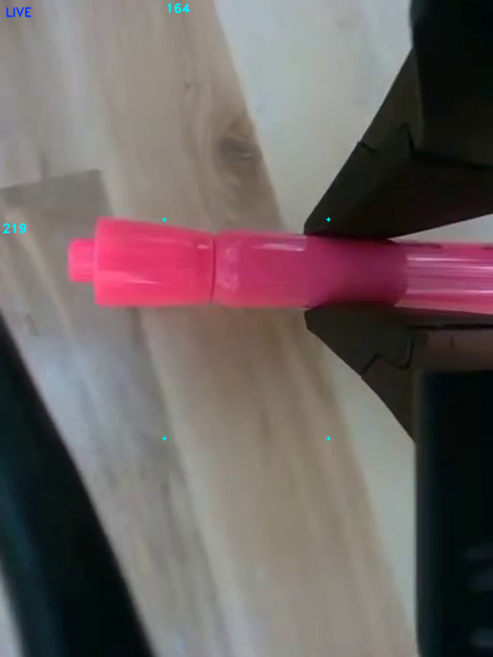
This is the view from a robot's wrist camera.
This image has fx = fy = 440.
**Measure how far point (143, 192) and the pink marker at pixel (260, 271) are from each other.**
Close to 47 mm.

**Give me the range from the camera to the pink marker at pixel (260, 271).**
90 mm, roughly.

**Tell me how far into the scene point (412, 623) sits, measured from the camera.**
I'd estimate 116 mm.

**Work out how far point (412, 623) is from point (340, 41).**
approx 163 mm

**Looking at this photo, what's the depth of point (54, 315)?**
About 111 mm from the camera.

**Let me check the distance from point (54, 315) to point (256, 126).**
roughly 75 mm

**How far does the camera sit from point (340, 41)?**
Maybe 128 mm.

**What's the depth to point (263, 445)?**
The depth is 115 mm.

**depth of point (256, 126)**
That's 122 mm.

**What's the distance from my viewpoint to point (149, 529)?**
110 mm, roughly.

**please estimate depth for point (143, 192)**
That's 116 mm.

